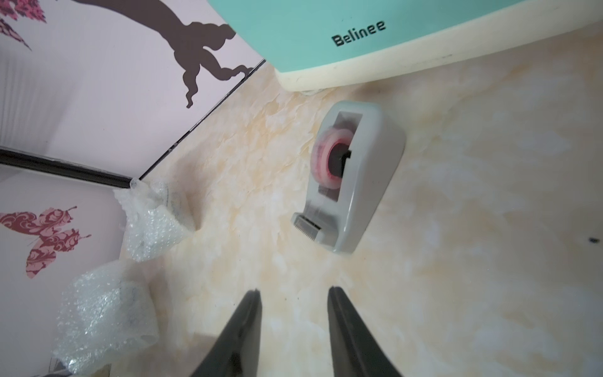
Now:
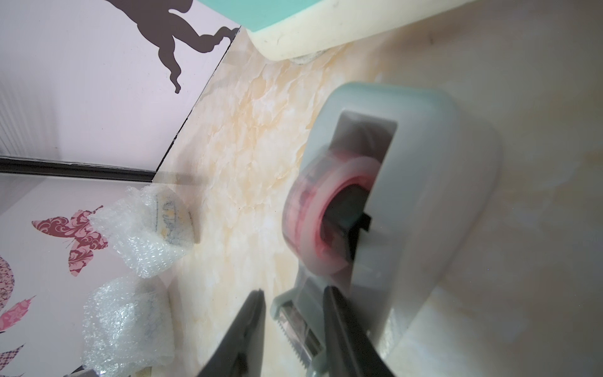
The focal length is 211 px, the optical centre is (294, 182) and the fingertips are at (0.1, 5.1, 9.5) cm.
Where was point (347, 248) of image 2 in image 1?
[340, 168]
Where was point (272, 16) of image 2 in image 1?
[301, 66]
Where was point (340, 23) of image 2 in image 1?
[336, 76]
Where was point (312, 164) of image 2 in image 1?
[322, 134]
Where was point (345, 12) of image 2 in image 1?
[341, 71]
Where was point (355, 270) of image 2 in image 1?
[342, 181]
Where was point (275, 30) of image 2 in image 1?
[297, 73]
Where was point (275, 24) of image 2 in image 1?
[298, 70]
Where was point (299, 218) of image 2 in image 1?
[318, 158]
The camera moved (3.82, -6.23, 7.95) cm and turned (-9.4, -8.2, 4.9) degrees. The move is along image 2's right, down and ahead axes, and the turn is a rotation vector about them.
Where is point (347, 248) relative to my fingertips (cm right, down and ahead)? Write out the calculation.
In image 1: (340, 168)
Lens distortion: small
Corrected for the turn = (340, 168) rotated by (9.4, 8.2, -4.9) degrees = (372, 126)
Disparity in y = 126 − 248 = -122 px
Pixels from centre = 126 − 182 = -56 px
Depth = (focal length × move down − pixels from centre × move ahead) ÷ disparity = (211 × (-6.23) − (-56) × 7.95) ÷ (-122) = (-1314.53 − (-445.2)) ÷ (-122) = -869.33 ÷ (-122) = 7.1 cm
Right of the camera = (x − centre x) × depth ÷ focal length = (347 − 294) × 7.1 ÷ 211 = 1.8 cm
Down from the camera = (y − centre y) × depth ÷ focal length = (248 − 182) × 7.1 ÷ 211 = 2.2 cm
Offset = (right, down, depth) − fingertips = (1.8, 2.2, 7.1) − (0.1, 5.1, 9.5) = (1.7, -2.9, -2.4) cm
Would closing now pinch that exact spot? no
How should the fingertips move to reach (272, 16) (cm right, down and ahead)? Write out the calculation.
In image 1: (301, 66)
Lens distortion: small
Corrected for the turn = (301, 66) rotated by (9.4, 8.2, -4.9) degrees = (321, 12)
Disparity in x = 321 − 272 = 49 px
Pixels from centre = 321 − 294 = 27 px
Depth = (focal length × move right − pixels from centre × move ahead) ÷ disparity = (211 × 3.82 − 27 × 7.95) ÷ 49 = (806.02 − 214.65) ÷ 49 = 591.37 ÷ 49 = 12.1 cm
Right of the camera ≈ -1.3 cm
Down from the camera ≈ -8.9 cm
Offset = (right, down, depth) − fingertips = (-1.3, -8.9, 12.1) − (0.1, 5.1, 9.5) = (-1.4, -14.0, 2.6) cm
Would closing now pinch that exact spot? no
